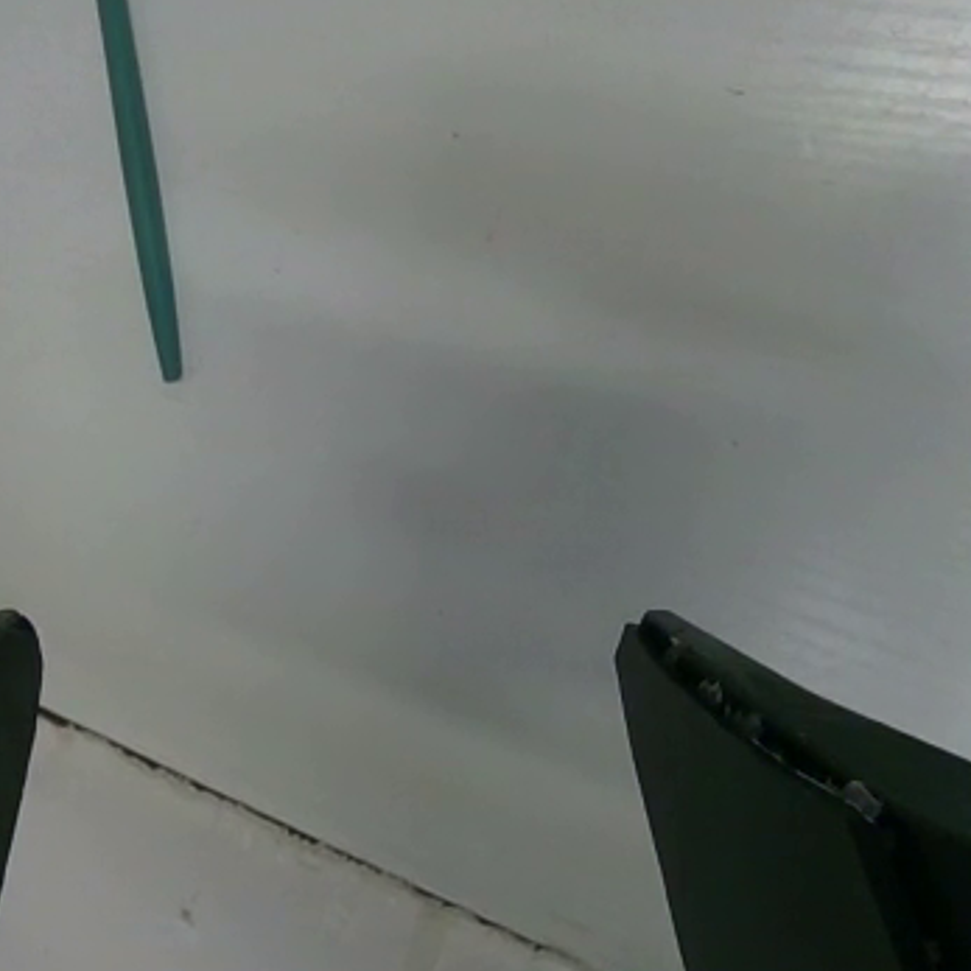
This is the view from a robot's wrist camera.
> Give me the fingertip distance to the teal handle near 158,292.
About 16.9 cm.
